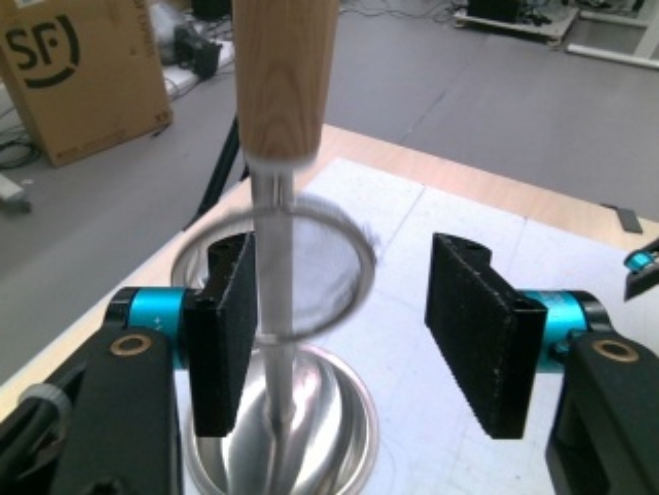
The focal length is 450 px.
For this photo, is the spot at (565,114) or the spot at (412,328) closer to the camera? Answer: the spot at (412,328)
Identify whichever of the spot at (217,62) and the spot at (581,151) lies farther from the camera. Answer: the spot at (217,62)
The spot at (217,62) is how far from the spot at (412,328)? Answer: 2.27m
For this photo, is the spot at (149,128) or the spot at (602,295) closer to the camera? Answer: the spot at (602,295)
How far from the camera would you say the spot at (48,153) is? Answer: 1.61m
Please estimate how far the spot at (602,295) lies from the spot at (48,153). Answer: 1.80m
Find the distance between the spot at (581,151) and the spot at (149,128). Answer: 1.83m
